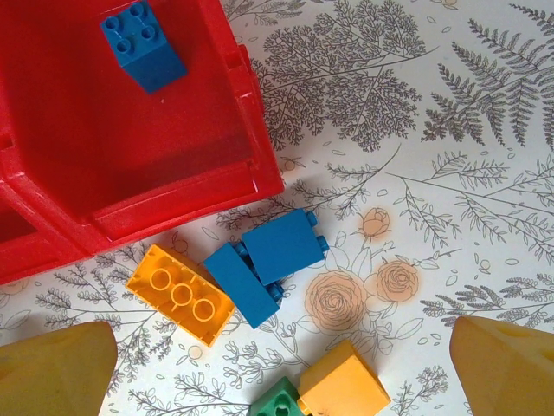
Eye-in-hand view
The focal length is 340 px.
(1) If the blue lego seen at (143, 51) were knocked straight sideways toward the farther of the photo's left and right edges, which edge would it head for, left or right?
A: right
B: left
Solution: A
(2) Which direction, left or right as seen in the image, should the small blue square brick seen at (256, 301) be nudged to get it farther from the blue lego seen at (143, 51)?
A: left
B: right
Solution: B
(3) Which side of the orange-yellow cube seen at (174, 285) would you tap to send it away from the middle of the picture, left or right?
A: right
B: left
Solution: A
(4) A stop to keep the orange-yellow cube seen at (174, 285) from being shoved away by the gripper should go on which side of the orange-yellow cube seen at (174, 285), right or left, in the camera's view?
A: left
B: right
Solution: A
